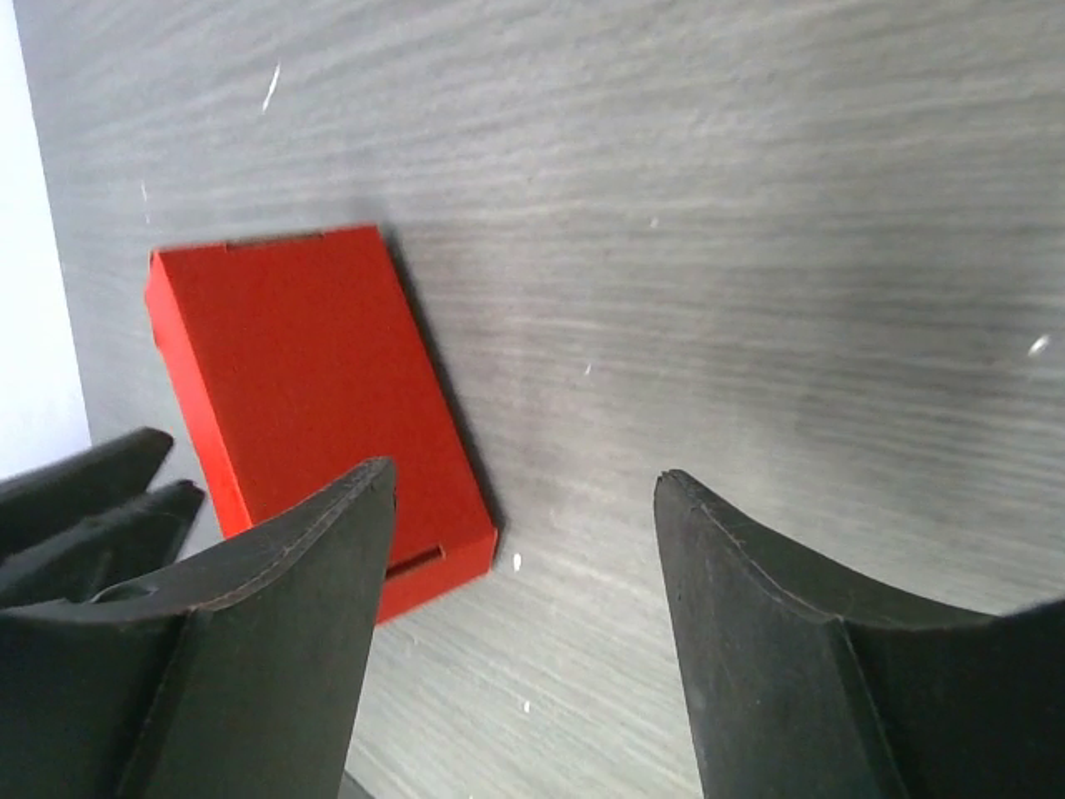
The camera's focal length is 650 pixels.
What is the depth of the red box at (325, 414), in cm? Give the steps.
Actual size ≈ 8.3 cm
Edge pixels: (201, 462), (433, 374)
Size in pixels = √((433 − 201)² + (462 − 374)²) = 248 px
Distance from the camera = focal length × actual size / size in pixels = 650 × 8.3 / 248 = 21.8 cm
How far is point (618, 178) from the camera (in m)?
0.184
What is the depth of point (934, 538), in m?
0.146
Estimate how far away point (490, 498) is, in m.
0.247
